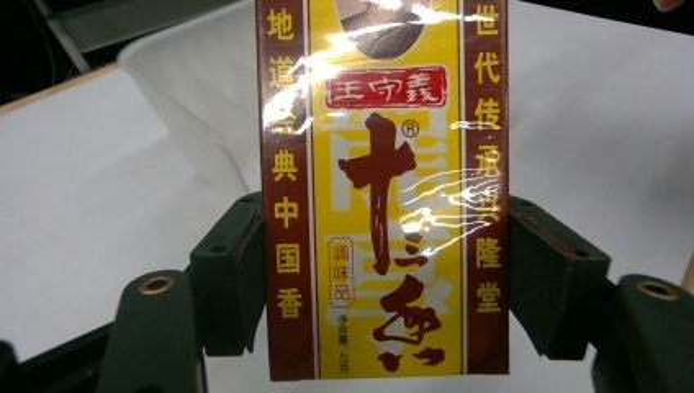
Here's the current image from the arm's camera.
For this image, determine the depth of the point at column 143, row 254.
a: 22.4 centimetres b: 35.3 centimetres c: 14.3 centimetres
a
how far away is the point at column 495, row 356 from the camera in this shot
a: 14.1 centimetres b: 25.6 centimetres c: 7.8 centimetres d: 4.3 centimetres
c
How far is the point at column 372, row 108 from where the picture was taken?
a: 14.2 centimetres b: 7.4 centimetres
b
